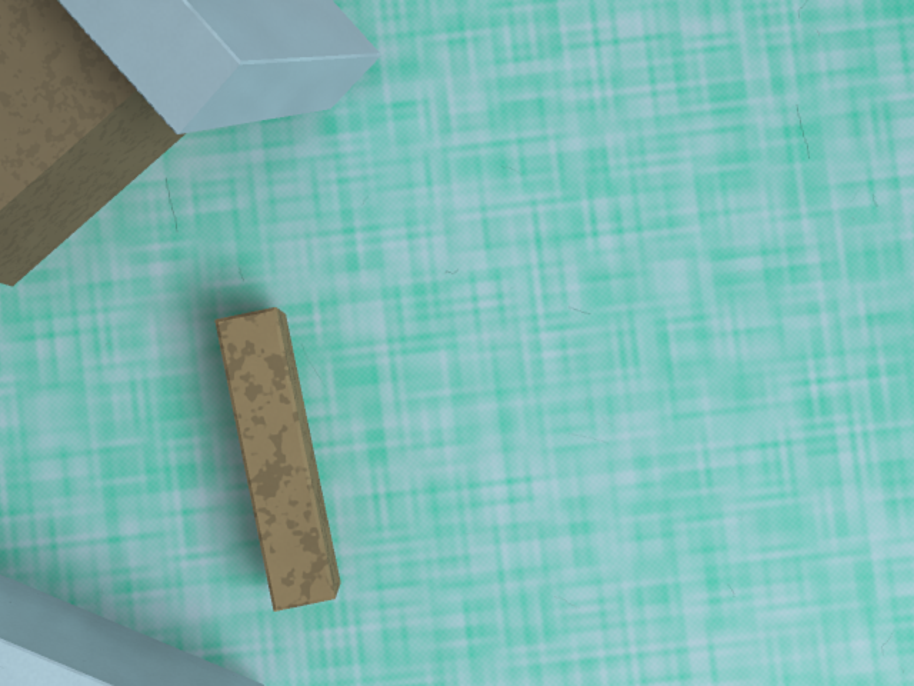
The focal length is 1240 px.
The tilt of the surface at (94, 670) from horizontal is 89 deg.
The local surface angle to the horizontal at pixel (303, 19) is 66 deg.
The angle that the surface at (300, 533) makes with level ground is 0 deg.
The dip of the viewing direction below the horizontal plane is 86 deg.
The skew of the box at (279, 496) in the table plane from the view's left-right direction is 78 deg.
